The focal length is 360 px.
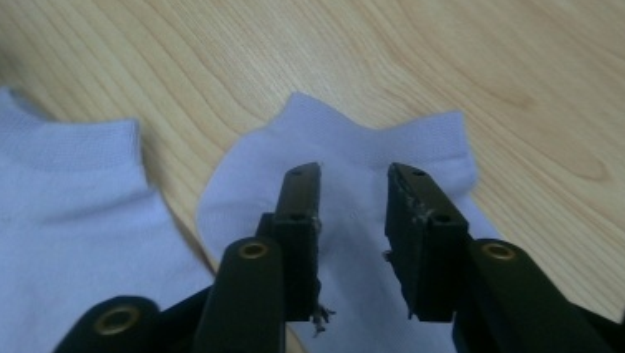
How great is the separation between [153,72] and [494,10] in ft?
0.520

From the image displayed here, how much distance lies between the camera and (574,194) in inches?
5.63

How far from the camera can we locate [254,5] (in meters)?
0.162

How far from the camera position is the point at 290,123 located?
138mm

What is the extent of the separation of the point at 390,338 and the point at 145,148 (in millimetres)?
113

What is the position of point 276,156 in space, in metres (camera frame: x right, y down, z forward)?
(-0.013, -0.007, 0.127)

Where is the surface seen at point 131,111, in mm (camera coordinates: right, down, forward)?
(-71, -25, 142)

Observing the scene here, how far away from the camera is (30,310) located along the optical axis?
114 millimetres

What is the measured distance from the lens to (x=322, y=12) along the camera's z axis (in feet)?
0.537

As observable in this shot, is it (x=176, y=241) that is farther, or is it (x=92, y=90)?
(x=92, y=90)

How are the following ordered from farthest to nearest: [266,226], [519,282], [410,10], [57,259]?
[410,10] → [57,259] → [266,226] → [519,282]

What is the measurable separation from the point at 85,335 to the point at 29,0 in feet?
0.547

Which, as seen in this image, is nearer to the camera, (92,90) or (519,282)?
(519,282)

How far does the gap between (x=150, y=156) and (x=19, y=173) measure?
4.2cm

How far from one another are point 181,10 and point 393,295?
0.146m

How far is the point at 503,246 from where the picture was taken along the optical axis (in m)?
0.070

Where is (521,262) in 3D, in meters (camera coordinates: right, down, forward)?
(0.038, 0.016, 0.065)

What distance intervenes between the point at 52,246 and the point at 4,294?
0.019 m

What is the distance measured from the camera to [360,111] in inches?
5.85

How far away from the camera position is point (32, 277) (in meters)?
0.117

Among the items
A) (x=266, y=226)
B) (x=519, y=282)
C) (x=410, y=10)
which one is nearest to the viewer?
(x=519, y=282)

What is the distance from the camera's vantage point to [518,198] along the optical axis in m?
0.141

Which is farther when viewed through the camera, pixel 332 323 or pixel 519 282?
pixel 332 323
